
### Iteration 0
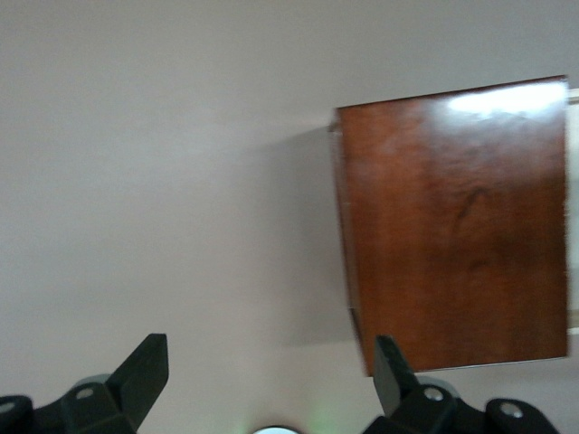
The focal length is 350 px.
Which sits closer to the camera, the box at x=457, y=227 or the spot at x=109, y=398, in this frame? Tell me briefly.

Closer: the spot at x=109, y=398


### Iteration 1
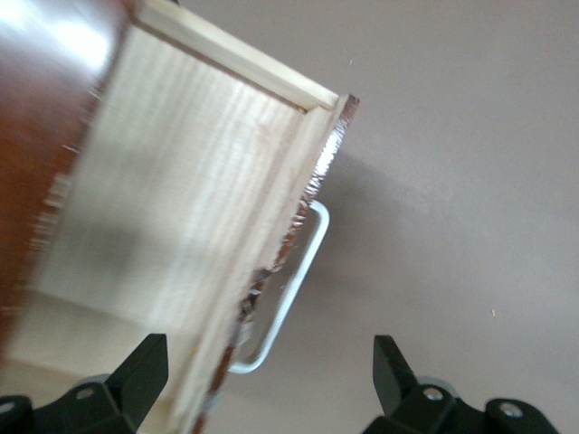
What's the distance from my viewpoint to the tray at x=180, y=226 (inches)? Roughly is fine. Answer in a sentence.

I'd estimate 12 in.

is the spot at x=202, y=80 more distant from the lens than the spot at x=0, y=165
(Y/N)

Y


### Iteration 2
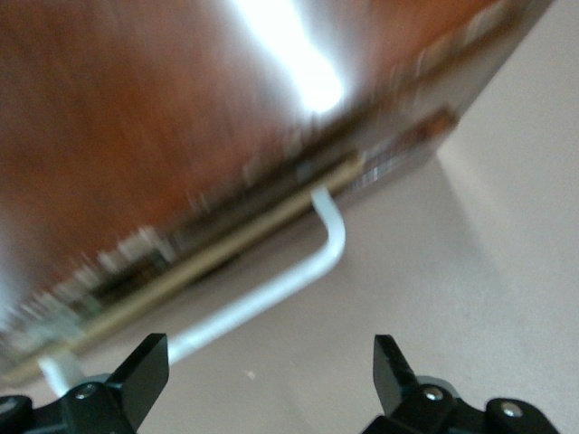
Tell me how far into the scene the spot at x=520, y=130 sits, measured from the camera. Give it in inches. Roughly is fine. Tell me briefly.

11 in from the camera.

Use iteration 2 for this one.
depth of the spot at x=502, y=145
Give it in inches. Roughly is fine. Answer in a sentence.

I'd estimate 11 in.

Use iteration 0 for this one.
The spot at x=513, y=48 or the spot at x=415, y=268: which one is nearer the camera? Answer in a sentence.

The spot at x=415, y=268 is nearer the lens.

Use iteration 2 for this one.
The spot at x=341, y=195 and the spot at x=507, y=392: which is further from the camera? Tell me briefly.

the spot at x=507, y=392

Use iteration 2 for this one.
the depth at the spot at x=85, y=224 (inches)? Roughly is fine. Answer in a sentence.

The camera is 4 in from the spot at x=85, y=224.

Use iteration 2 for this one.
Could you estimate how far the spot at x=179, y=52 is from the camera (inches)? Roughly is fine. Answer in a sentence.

It's roughly 4 in from the lens.

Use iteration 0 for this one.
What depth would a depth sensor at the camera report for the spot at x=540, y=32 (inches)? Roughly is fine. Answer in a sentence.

The spot at x=540, y=32 sits about 22 in away.

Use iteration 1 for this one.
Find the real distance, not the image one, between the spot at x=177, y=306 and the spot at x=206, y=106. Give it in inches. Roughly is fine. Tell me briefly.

7 in or so.

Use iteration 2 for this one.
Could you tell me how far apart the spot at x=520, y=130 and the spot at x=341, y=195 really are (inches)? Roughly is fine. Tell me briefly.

7 in or so.

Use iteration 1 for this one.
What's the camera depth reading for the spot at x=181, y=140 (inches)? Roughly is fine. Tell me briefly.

Approximately 12 in.

